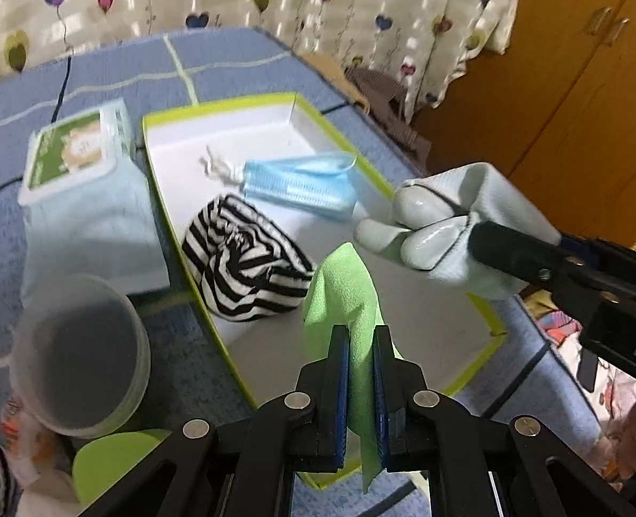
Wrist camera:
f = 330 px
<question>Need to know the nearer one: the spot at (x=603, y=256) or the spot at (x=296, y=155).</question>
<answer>the spot at (x=603, y=256)</answer>
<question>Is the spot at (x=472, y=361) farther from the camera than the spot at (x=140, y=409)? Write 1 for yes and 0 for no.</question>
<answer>1</answer>
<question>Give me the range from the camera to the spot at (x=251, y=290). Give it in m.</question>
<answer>about 0.161 m</answer>
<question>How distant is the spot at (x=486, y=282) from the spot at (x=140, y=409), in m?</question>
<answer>about 0.187 m</answer>
